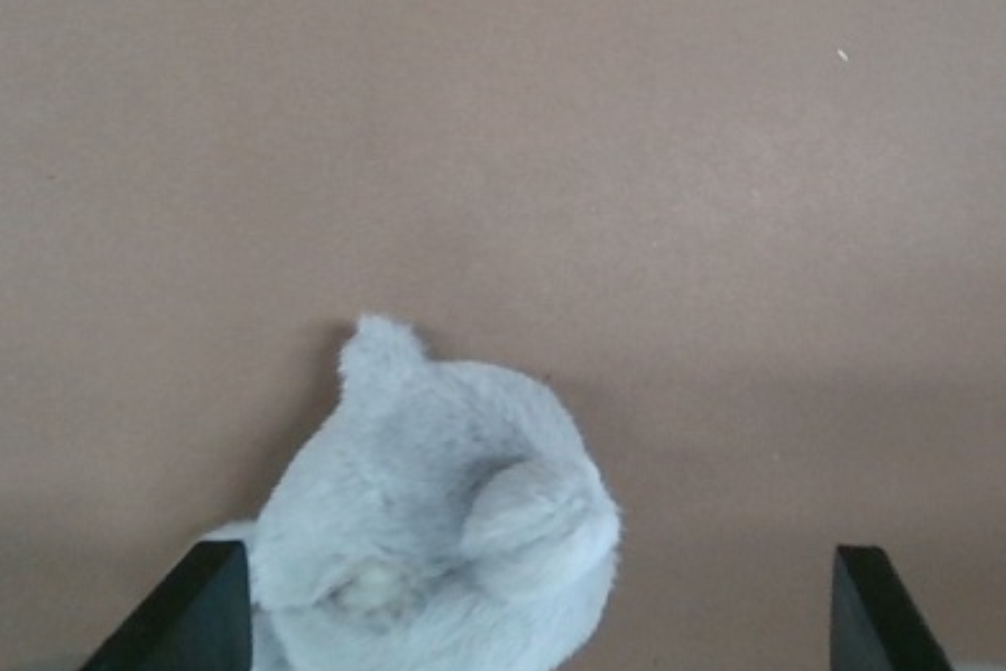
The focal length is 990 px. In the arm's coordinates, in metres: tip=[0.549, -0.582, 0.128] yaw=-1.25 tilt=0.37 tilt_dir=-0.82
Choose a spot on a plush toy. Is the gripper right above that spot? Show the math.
Plush toy: at (432, 547)
Going straight down, the gripper lands at: (464, 520)
Offset right in the picture ≈ -0.007 m
Offset up in the picture ≈ -0.006 m
Picture right, in the arm's axes = (cos(yaw), sin(yaw)) = (cos(-1.25), sin(-1.25)) = (0.315, -0.949)
Picture up, in the arm's axes = (-sin(yaw), cos(yaw)) = (0.949, 0.315)
Move = offset right * picture right + offset up * picture up = -0.007 * (0.315, -0.949) + (-0.006) * (0.949, 0.315) = (-0.008, 0.005) m
New position = tip + move = (0.549, -0.582) + (-0.008, 0.005) = (0.541, -0.577) m
Distance to move = sqrt((-0.008)^2 + 0.005^2) = 0.009 m
Lined up (within 0.02 m)? 0.009 < 0.02, so yes
